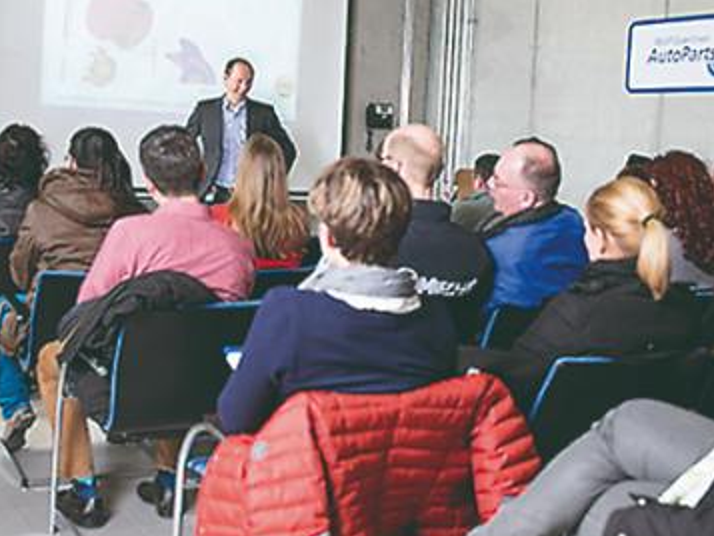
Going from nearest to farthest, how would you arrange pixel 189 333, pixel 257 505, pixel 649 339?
pixel 257 505
pixel 649 339
pixel 189 333

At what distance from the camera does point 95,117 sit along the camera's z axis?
8.17 meters

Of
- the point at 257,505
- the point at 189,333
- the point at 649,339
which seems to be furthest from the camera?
the point at 189,333

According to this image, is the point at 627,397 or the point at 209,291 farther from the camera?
the point at 209,291

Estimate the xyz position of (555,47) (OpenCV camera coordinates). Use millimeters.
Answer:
(1523, -1700, 8311)

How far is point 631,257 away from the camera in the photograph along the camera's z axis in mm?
2513

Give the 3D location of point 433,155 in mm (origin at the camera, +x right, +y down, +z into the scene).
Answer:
(259, -385, 3711)

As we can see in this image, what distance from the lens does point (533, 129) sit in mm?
8524

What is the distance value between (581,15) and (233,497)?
6.71 metres

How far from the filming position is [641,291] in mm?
2430

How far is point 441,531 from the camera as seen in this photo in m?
2.17

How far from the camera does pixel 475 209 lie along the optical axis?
5492 millimetres

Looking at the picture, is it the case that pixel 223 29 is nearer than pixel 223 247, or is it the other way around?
pixel 223 247

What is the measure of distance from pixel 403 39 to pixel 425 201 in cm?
641

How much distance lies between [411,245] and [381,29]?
6.52m

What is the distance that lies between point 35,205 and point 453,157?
6.01 metres

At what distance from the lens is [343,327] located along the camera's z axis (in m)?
2.04

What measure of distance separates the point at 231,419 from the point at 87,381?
1040 mm

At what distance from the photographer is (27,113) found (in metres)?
7.90

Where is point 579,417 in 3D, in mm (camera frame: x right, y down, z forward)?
(501, 335, 2461)

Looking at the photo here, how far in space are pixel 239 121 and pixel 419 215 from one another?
14.3 feet

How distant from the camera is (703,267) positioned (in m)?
3.44

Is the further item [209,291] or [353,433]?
[209,291]
